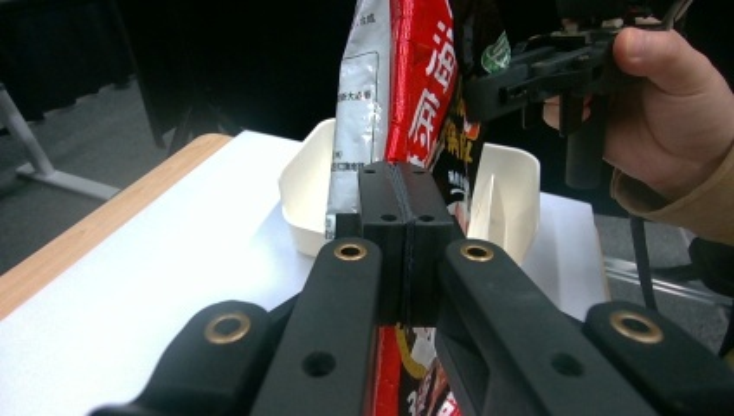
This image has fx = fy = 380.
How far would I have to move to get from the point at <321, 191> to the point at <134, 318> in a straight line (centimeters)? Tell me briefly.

~22.2 centimetres

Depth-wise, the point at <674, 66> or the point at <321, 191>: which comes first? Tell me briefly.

Going with the point at <674, 66>.

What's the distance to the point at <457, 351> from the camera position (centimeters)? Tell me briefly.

About 7.5 centimetres from the camera.

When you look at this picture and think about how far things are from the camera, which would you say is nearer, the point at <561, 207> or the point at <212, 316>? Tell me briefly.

That's the point at <212, 316>.

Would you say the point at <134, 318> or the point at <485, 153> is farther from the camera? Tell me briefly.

The point at <485, 153> is further.

